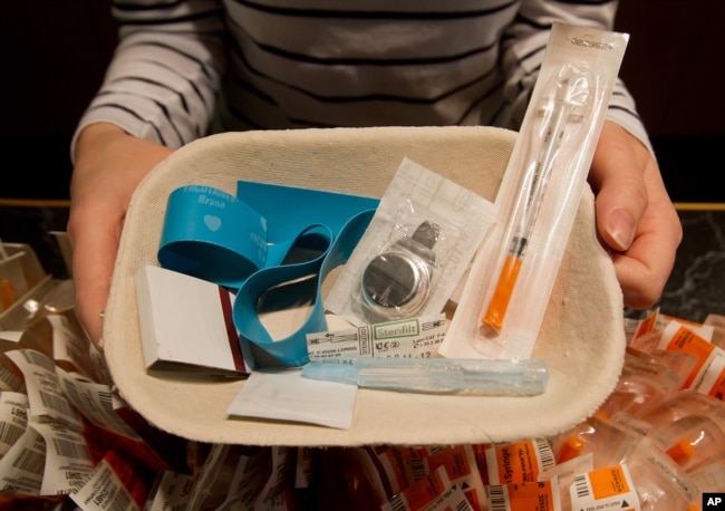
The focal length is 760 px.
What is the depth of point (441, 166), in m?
0.384
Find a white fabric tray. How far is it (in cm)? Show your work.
Position in the image: (376, 413)
Opposite edges: (117, 261), (621, 328)
Size in pixels = √((621 - 117)² + (328 - 261)²) = 508 px
Physical size ≈ 22.5 cm
Distance = focal length · physical size / size in pixels = 760 · 22.5 / 508 = 33.7 cm
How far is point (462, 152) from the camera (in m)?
0.378
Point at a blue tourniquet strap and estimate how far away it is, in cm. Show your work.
Position in the image: (263, 247)
Opposite edges: (163, 235), (346, 258)
Size in pixels = √((346 - 163)² + (258 - 235)²) = 184 px
Physical size ≈ 9.3 cm
Distance = focal length · physical size / size in pixels = 760 · 9.3 / 184 = 38.4 cm
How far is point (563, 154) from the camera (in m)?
0.376
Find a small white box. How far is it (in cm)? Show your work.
Position in the image: (187, 325)
Opposite edges: (136, 277), (248, 374)
Size in pixels = √((248 - 136)² + (374 - 277)²) = 148 px
Physical size ≈ 6.5 cm
Distance = focal length · physical size / size in pixels = 760 · 6.5 / 148 = 33.4 cm
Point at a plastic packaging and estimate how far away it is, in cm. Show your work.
Position in the image: (539, 198)
Opposite edges: (485, 355), (596, 30)
Size in pixels = √((596 - 485)² + (355 - 30)²) = 343 px
Physical size ≈ 16.8 cm
Distance = focal length · physical size / size in pixels = 760 · 16.8 / 343 = 37.2 cm
